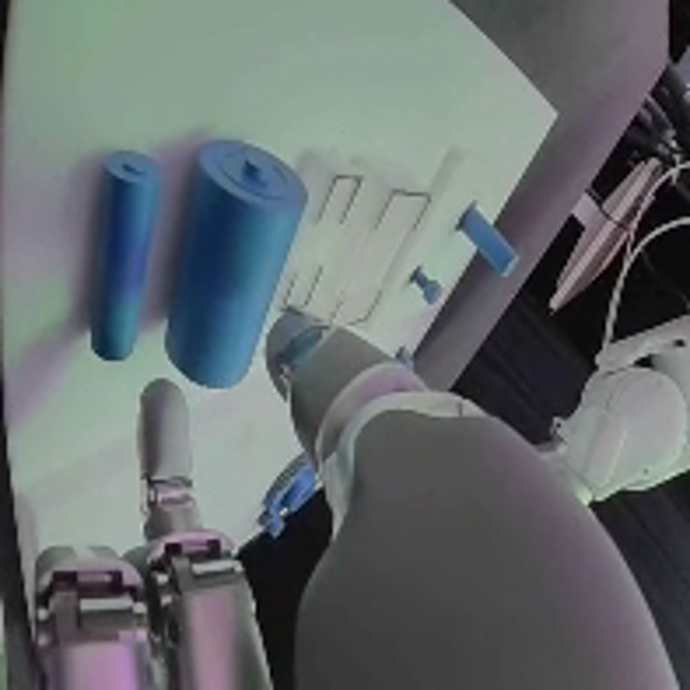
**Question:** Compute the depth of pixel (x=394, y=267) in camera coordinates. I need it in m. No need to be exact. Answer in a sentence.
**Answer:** Pixel (x=394, y=267) has a depth from the camera of 0.28 m.

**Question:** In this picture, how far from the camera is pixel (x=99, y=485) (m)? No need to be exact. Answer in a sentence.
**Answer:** As far as I can tell, pixel (x=99, y=485) is 0.18 m from the camera.

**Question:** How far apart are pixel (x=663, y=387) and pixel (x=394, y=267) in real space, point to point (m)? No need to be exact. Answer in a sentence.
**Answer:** Pixel (x=394, y=267) lies at a distance from pixel (x=663, y=387) of about 0.27 m.

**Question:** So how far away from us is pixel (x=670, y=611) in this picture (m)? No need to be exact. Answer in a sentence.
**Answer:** Pixel (x=670, y=611) is at a depth of 1.75 m.

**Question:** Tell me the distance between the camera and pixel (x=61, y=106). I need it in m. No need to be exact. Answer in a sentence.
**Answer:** Pixel (x=61, y=106) has a depth from the camera of 0.09 m.

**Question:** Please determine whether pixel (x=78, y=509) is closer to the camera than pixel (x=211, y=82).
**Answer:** No

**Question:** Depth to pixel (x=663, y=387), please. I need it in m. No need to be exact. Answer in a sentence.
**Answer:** Pixel (x=663, y=387) is at a depth of 0.36 m.

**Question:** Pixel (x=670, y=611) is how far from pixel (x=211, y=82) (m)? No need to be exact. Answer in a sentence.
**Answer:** The distance of pixel (x=211, y=82) from pixel (x=670, y=611) is about 2.45 m.

